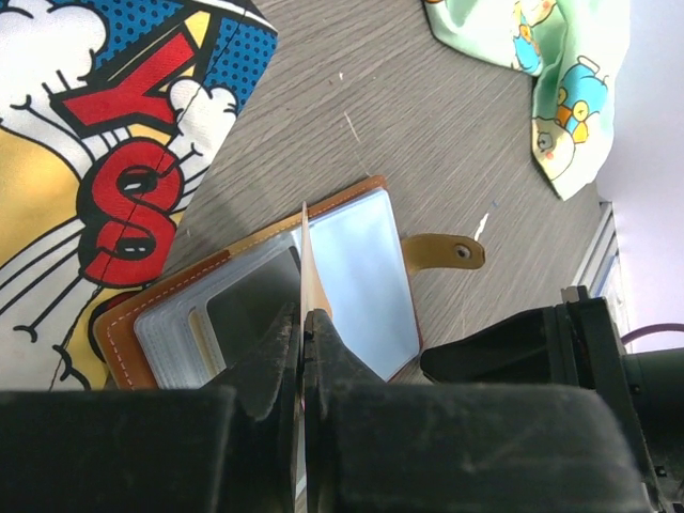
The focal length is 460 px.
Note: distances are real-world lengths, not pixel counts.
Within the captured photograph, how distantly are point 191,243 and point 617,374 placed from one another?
16.7 centimetres

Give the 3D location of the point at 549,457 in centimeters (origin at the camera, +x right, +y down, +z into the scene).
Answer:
(1.4, 1.4, 3.2)

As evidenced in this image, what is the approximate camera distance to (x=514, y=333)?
23.9 cm

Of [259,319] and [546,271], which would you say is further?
[546,271]

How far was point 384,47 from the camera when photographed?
24.9 cm

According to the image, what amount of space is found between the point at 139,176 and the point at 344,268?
9.6cm

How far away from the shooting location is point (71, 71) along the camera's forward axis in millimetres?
129

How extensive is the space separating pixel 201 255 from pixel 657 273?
644mm

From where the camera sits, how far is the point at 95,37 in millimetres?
132

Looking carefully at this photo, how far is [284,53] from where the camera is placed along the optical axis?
0.20m

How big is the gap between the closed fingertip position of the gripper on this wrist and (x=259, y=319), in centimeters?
2.3

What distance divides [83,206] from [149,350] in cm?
4.9

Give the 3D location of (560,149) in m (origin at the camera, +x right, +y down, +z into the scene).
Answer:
(0.183, -0.090, 0.400)

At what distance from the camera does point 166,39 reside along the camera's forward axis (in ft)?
0.48

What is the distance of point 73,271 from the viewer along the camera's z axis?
131 mm

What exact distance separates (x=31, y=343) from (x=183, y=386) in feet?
0.15

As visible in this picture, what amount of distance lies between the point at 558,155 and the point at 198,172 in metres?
0.34

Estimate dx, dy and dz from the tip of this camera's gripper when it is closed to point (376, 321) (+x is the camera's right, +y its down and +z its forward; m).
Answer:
(0.030, 0.013, 0.077)

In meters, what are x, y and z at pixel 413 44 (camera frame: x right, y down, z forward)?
(0.041, -0.122, 0.270)

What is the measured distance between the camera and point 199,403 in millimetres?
33

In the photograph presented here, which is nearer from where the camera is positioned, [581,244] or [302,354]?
[302,354]

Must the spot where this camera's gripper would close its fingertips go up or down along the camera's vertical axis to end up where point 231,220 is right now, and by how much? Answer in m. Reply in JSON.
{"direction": "up", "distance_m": 0.033}

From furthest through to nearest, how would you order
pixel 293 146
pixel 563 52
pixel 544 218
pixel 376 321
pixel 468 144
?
pixel 544 218 > pixel 563 52 > pixel 468 144 > pixel 376 321 > pixel 293 146

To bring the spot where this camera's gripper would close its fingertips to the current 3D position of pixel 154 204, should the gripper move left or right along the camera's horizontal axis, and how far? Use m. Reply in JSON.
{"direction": "left", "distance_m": 0.050}

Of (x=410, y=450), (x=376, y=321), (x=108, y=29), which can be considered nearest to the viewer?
(x=410, y=450)

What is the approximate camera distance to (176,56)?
0.491 feet

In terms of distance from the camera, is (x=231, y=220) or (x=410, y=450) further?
(x=231, y=220)
